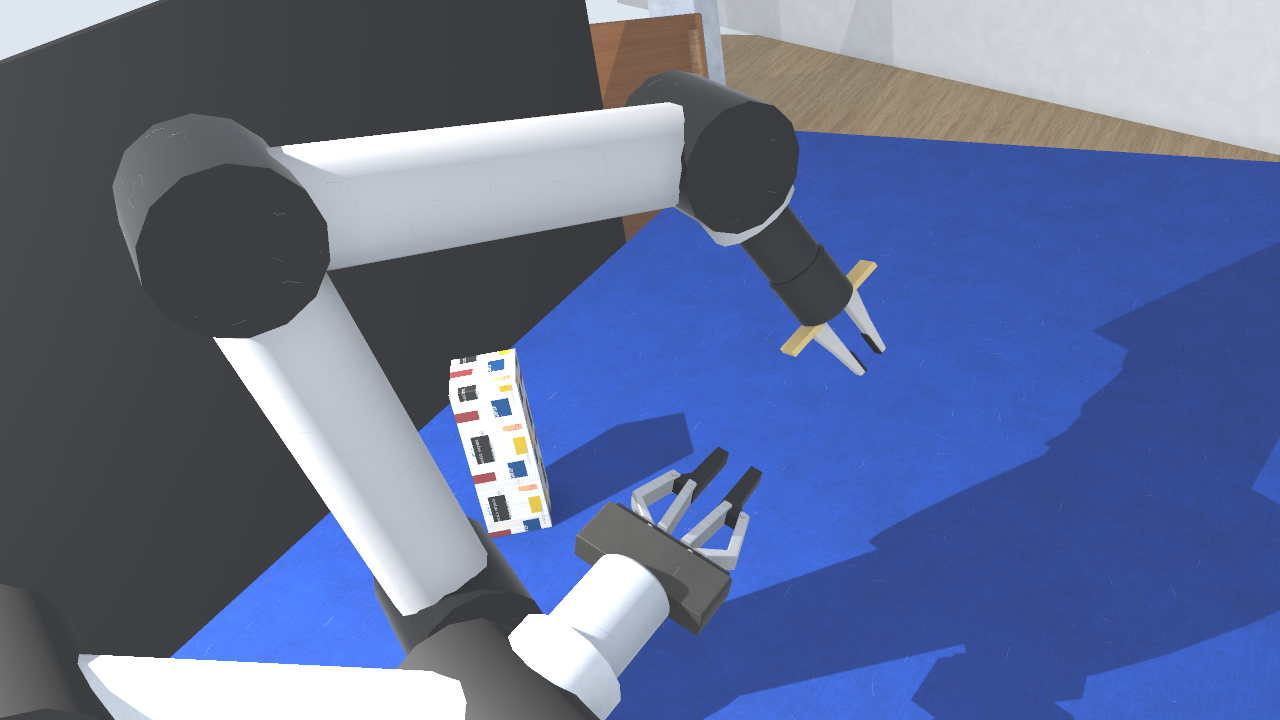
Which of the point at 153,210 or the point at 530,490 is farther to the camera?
the point at 530,490

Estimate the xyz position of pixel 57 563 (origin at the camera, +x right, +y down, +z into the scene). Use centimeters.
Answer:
(-70.7, 24.7, 132.9)

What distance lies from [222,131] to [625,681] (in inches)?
22.82

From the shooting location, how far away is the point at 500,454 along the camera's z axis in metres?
1.110

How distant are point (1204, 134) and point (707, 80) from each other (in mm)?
3249

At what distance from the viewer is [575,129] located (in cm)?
78.3

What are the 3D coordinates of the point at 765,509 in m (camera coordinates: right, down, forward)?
(0.131, 0.156, 1.142)

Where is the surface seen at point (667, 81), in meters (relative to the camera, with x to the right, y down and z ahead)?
(0.022, -0.226, 0.890)

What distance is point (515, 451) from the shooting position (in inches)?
43.71

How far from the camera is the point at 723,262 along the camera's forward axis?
1.611 m

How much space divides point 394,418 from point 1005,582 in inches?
23.22

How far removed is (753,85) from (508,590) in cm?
405.4

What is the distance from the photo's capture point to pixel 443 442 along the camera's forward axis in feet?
4.359

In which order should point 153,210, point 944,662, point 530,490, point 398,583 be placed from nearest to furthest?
point 153,210
point 398,583
point 944,662
point 530,490

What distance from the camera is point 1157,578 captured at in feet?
3.237

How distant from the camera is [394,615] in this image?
2.814 ft

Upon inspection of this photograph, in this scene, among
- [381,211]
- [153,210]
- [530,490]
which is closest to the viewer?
[153,210]

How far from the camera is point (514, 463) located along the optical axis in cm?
111.8

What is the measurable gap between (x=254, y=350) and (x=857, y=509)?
0.660 meters

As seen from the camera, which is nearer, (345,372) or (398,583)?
(345,372)

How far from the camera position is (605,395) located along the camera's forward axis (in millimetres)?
1363

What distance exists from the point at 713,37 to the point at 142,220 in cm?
355.4

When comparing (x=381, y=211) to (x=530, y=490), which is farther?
(x=530, y=490)
